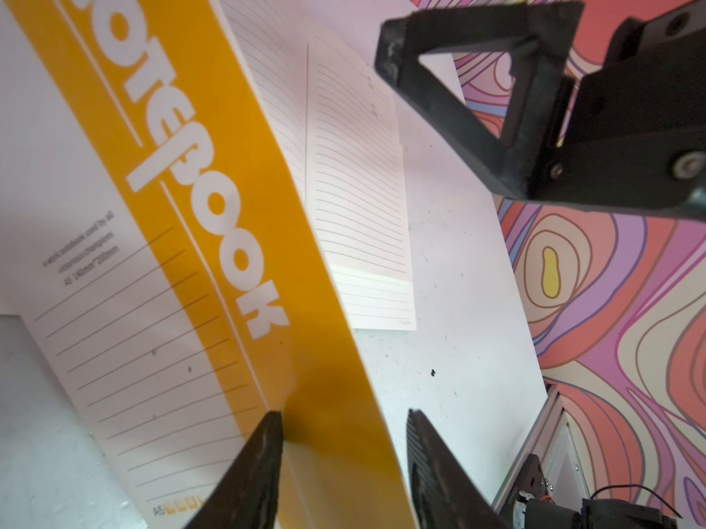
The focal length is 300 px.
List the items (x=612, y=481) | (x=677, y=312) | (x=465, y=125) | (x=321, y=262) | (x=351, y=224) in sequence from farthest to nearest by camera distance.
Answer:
(x=612, y=481)
(x=677, y=312)
(x=351, y=224)
(x=465, y=125)
(x=321, y=262)

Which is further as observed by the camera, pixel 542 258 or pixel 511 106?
pixel 542 258

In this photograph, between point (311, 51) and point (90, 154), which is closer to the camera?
point (90, 154)

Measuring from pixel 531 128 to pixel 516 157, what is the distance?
0.038 ft

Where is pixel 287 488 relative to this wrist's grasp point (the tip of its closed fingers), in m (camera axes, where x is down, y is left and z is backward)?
(0.026, 0.020, -0.011)

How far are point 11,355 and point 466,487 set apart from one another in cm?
18.2

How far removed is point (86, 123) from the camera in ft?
0.316

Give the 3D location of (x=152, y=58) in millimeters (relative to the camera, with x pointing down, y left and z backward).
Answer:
(-55, 57, -81)

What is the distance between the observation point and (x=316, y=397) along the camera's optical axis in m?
0.092

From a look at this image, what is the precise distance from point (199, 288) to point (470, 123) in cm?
11.4

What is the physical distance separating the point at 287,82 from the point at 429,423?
0.901 ft

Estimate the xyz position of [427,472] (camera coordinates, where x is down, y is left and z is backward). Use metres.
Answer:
(0.049, -0.018, -0.075)

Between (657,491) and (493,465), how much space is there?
1.297ft

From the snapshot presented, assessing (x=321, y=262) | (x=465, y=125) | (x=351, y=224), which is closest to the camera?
(x=321, y=262)

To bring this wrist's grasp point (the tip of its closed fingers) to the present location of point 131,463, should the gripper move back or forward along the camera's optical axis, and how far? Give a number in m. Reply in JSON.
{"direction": "forward", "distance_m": 0.039}

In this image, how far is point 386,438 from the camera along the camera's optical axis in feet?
0.281

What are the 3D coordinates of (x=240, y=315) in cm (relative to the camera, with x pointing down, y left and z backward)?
(1.6, 3.7, -9.5)

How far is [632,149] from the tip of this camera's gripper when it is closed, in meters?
0.124

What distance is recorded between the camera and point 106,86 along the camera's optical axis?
89 mm

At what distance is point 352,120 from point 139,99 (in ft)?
0.839

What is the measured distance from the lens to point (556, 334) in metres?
0.603

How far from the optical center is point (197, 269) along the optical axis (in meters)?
0.097

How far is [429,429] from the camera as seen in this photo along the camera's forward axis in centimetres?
8.4

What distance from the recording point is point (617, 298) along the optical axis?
1.744ft

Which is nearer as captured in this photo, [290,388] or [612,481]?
[290,388]

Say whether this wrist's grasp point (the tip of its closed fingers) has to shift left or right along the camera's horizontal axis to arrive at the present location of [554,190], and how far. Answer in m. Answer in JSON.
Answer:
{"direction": "right", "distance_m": 0.082}

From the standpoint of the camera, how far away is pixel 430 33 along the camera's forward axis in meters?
0.102
